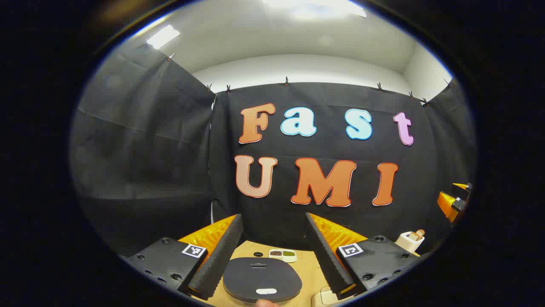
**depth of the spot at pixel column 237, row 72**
1.699 metres

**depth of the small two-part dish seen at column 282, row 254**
0.600 metres

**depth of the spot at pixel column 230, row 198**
1.059 metres

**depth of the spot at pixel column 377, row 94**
0.783 metres

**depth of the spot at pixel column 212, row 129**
1.187 metres

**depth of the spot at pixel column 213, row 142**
1.160 metres

